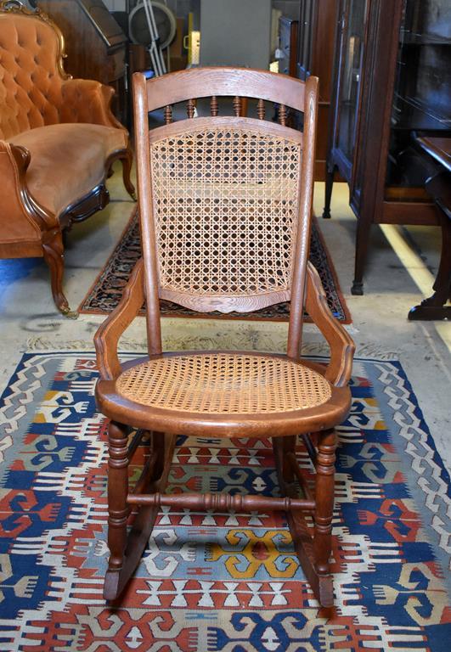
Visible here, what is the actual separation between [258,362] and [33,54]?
348 cm

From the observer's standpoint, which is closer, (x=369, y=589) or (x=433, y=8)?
(x=369, y=589)

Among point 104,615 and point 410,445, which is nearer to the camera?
point 104,615

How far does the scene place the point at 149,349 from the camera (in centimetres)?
223

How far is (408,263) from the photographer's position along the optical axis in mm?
4449

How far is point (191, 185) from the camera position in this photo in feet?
7.32

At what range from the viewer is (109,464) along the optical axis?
183cm

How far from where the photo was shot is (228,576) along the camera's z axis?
203cm

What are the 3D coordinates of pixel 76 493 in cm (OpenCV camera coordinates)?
(-45, 51, 235)

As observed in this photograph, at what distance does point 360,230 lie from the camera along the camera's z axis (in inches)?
155

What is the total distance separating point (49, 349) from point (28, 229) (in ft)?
1.86

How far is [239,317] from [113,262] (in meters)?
1.04

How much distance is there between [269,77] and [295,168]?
255 millimetres

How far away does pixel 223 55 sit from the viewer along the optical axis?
727 cm

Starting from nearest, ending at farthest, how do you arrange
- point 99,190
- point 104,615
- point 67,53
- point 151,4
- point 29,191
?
point 104,615 → point 29,191 → point 99,190 → point 67,53 → point 151,4

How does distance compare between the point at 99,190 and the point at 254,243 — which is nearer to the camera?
the point at 254,243

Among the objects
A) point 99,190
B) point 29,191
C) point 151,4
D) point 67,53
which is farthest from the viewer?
point 151,4

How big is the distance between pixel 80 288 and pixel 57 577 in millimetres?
2208

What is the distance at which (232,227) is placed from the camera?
2262 mm

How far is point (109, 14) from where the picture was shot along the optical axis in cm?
705

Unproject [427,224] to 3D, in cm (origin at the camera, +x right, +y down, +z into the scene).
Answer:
(101, -51, 390)

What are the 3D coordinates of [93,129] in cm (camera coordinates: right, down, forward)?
(-80, -119, 472)

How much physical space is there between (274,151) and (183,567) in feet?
3.83
